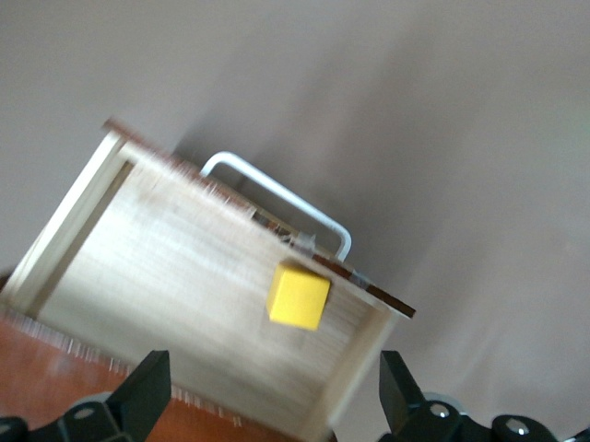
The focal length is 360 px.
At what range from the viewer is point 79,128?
453 mm

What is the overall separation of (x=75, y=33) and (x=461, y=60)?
0.528 m

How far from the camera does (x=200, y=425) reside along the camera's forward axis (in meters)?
0.297

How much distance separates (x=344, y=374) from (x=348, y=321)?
0.057m

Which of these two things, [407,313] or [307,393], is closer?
[407,313]

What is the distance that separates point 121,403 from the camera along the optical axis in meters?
0.114

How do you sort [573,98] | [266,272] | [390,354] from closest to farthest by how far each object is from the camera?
1. [390,354]
2. [266,272]
3. [573,98]

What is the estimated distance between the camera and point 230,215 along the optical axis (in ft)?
1.240

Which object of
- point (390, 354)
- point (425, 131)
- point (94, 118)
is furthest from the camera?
point (425, 131)

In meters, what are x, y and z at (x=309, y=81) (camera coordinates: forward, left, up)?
(0.494, -0.016, 0.199)

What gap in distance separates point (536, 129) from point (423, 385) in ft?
1.453

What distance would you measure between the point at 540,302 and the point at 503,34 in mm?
430

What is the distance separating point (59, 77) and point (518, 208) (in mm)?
681

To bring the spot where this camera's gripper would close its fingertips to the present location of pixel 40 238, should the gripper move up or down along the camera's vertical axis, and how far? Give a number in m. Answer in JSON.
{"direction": "up", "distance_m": 0.051}

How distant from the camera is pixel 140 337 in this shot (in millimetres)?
366

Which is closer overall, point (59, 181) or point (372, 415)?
point (59, 181)

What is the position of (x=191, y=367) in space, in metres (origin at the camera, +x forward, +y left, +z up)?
(0.378, 0.113, -0.152)

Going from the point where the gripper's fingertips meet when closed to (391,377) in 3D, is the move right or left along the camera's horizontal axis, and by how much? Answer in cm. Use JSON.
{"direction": "right", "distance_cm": 4.4}

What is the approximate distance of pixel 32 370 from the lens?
0.272 m

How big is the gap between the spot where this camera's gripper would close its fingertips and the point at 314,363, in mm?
260

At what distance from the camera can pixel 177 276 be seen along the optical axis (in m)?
0.372

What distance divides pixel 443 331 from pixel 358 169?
0.292m

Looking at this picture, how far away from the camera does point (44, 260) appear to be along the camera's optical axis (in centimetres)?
30.8

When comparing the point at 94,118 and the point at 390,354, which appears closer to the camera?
the point at 390,354

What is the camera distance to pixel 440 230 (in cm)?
54.7

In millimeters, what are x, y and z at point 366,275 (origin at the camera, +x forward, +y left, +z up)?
(533, -102, -76)

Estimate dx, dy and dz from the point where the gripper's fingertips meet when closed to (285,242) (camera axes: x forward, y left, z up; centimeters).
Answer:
(17.1, 0.1, 4.6)
